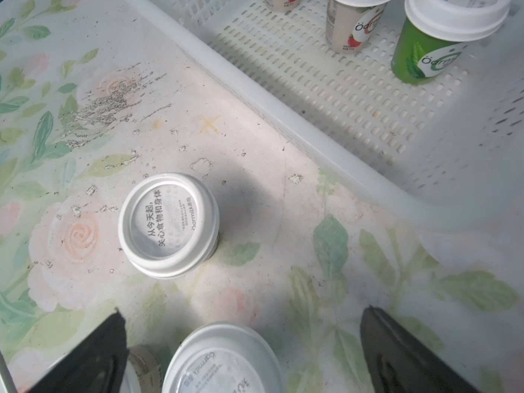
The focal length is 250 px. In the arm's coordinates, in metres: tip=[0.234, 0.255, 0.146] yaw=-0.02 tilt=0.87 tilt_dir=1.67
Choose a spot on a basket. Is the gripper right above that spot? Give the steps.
Basket: at (517, 90)
Where the gripper would land: (261, 304)
Offset right in the image ≈ 0.199 m
Offset up in the image ≈ 0.142 m
Image right, in the arm's axes = (cos(yaw), sin(yaw)) = (cos(-0.02), sin(-0.02)) = (1.000, -0.020)
Image up, in the arm's axes = (-sin(yaw), cos(yaw)) = (0.020, 1.000)
Move = offset right * image right + offset up * image up = 0.199 * (1.000, -0.020) + 0.142 * (0.020, 1.000) = (0.202, 0.138) m
New position = tip + move = (0.234, 0.255) + (0.202, 0.138) = (0.436, 0.393) m
Distance to move = sqrt(0.202^2 + 0.138^2) = 0.245 m
Lined up (within 0.02 m)? 0.245 >= 0.02, so no
